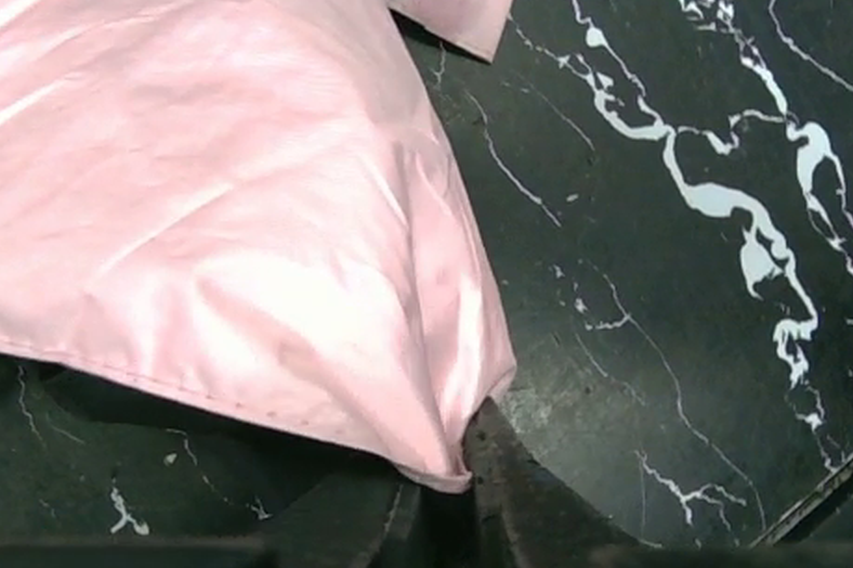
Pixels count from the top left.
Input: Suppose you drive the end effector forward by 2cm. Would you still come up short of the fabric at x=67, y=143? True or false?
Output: true
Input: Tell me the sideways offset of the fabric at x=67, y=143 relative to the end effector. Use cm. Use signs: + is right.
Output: -7
